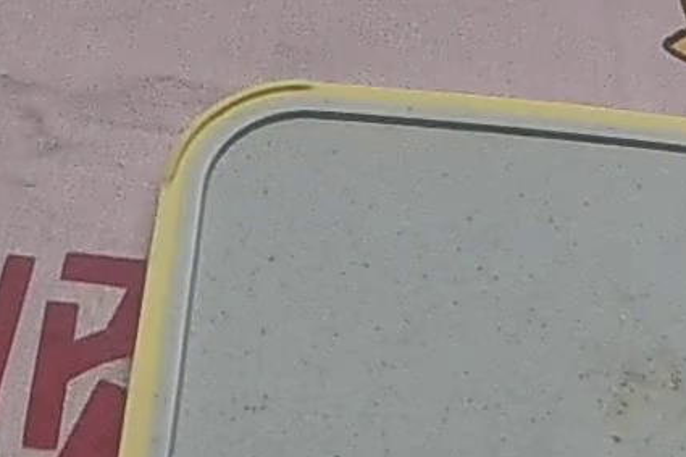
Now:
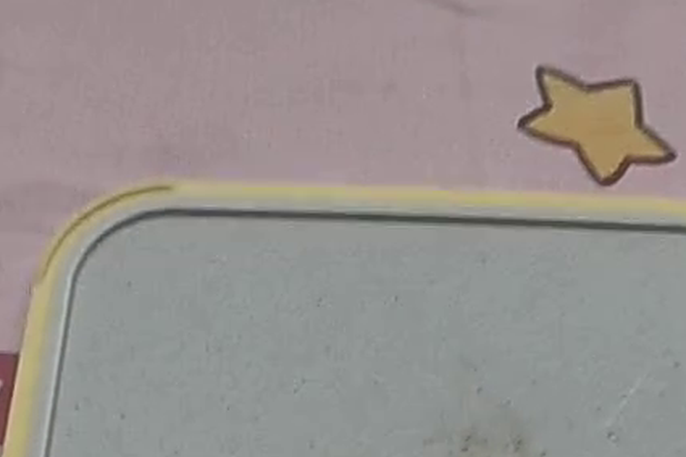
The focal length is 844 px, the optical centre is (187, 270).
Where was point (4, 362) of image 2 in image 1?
[128, 268]
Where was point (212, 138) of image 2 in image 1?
[346, 37]
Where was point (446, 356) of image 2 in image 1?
[601, 283]
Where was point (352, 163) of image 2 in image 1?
[496, 73]
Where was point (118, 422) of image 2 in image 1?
[258, 338]
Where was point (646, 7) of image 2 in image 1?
out of view
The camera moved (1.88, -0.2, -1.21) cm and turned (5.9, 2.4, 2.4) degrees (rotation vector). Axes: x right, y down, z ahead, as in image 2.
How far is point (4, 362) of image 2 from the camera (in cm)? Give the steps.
Same point in image 1: (128, 268)
Lens distortion: small
Corrected for the turn = (128, 268) rotated by (-5.9, -2.4, -2.4) degrees = (94, 359)
Disparity in x = 94 - 4 = 90 px
Pixels from centre = 94 - 187 = -93 px
Depth = (focal length * move right - pixels from centre * move ahead) / disparity = (844 * 1.88 - (-93) * (-1.21)) / 90 = (1586.72 - 112.53) / 90 = 1474.19 / 90 = 16.4 cm
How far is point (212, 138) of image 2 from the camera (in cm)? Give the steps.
Same point in image 1: (346, 37)
Lens distortion: small
Corrected for the turn = (346, 37) rotated by (-5.9, -2.4, -2.4) degrees = (299, 124)
Disparity in x = 299 - 212 = 87 px
Pixels from centre = 299 - 187 = 112 px
Depth = (focal length * move right - pixels from centre * move ahead) / disparity = (844 * 1.88 - 112 * (-1.21)) / 87 = (1586.72 - (-135.52)) / 87 = 1722.24 / 87 = 19.8 cm
